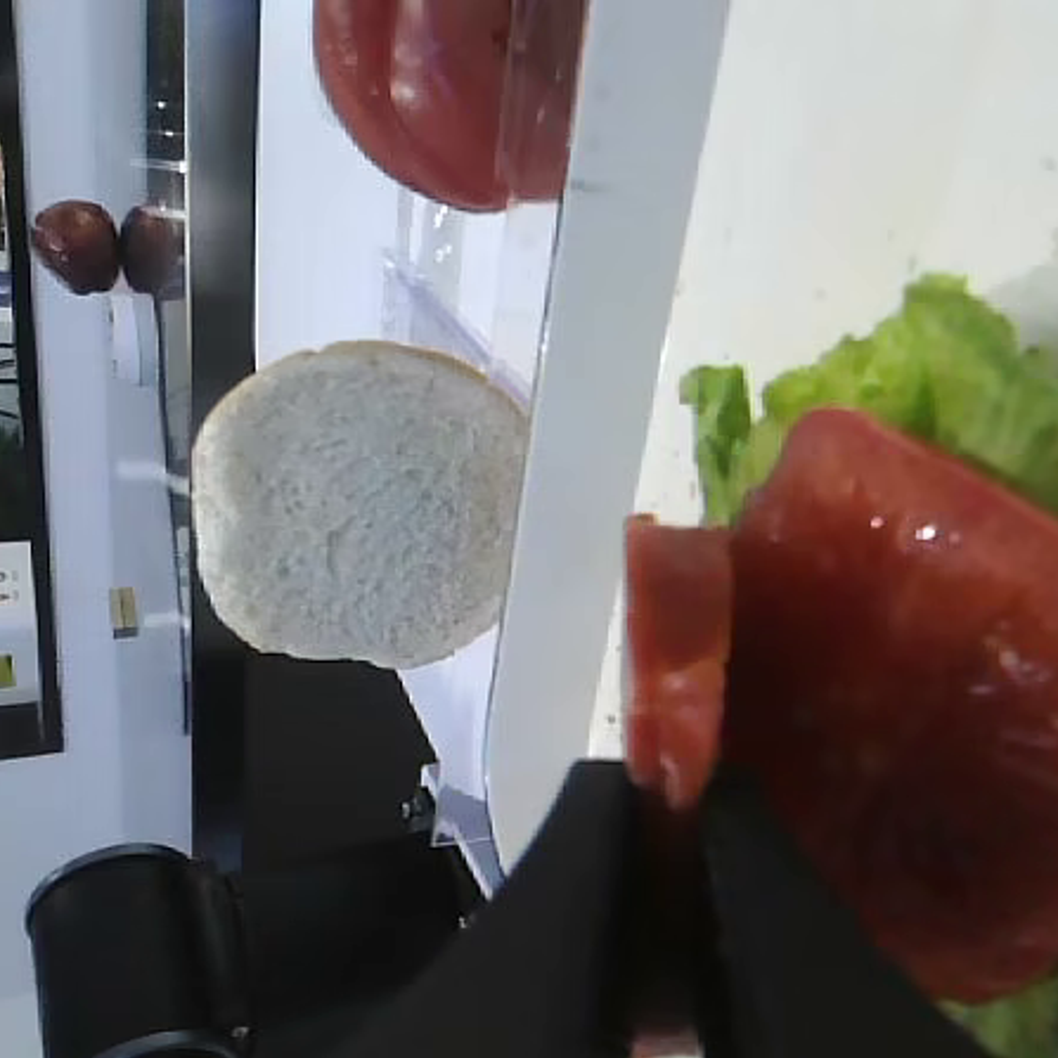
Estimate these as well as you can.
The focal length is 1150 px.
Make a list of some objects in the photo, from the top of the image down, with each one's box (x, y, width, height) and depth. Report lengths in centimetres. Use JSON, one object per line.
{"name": "red tomato", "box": [315, 0, 255, 211], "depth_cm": 23.7}
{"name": "bread slice", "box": [192, 341, 336, 326], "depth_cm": 27.5}

